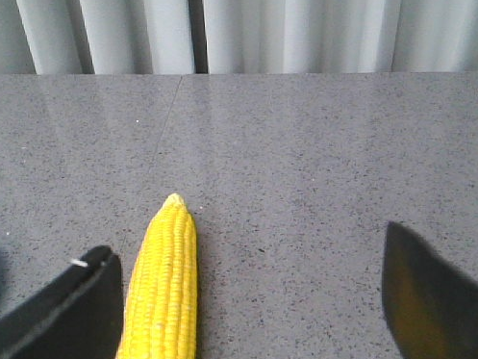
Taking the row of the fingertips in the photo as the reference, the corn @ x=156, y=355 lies below it.
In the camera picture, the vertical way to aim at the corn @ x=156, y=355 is down.
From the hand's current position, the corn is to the left.
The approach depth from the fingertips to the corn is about 124 millimetres.
